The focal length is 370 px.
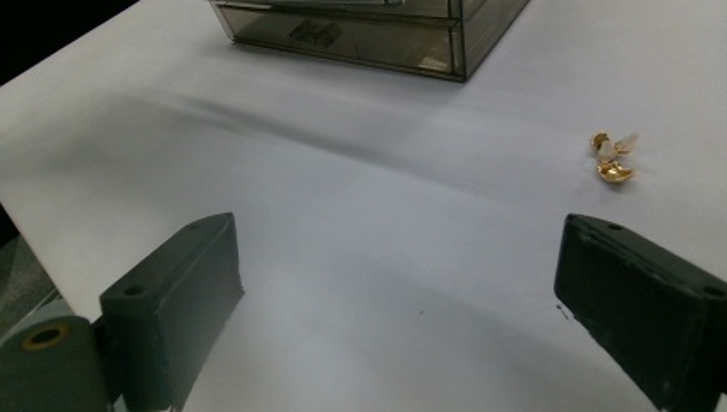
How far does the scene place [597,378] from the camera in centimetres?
11.6

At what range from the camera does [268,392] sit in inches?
5.56

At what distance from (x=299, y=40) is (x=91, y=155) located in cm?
18.2

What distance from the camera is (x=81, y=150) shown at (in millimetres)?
293

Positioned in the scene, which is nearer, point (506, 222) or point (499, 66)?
point (506, 222)

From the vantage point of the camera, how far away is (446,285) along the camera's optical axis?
0.148 m

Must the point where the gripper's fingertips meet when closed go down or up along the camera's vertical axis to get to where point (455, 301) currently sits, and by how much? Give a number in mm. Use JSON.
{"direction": "down", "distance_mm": 30}

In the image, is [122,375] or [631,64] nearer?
[122,375]

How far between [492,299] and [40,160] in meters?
0.358

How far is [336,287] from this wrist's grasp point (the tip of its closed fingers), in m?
0.059

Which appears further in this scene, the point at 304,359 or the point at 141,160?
the point at 141,160

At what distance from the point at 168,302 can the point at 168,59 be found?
364mm

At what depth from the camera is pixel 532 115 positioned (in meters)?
0.189

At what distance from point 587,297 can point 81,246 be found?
261 millimetres

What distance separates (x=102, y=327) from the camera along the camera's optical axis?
61mm

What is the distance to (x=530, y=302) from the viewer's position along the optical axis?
0.444ft

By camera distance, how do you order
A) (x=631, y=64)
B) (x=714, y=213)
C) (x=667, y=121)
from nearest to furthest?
(x=714, y=213)
(x=667, y=121)
(x=631, y=64)

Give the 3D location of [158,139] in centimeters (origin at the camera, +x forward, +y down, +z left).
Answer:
(27.2, -4.8, 15.0)

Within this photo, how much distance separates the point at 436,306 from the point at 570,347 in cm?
4.6

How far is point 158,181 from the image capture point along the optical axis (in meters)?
0.241

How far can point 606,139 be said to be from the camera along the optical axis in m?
0.165

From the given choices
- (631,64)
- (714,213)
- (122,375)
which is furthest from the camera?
(631,64)

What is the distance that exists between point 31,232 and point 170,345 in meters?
0.260

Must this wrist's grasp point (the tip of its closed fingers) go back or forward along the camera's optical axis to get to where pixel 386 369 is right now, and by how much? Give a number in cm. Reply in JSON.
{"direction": "forward", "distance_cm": 2.2}

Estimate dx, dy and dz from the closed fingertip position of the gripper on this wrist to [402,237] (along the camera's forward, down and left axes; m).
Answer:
(0.054, 0.008, -0.009)

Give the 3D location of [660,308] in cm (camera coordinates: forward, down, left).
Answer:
(6.4, 1.8, -5.2)

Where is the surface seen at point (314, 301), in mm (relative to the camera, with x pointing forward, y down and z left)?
(159, 41, 21)
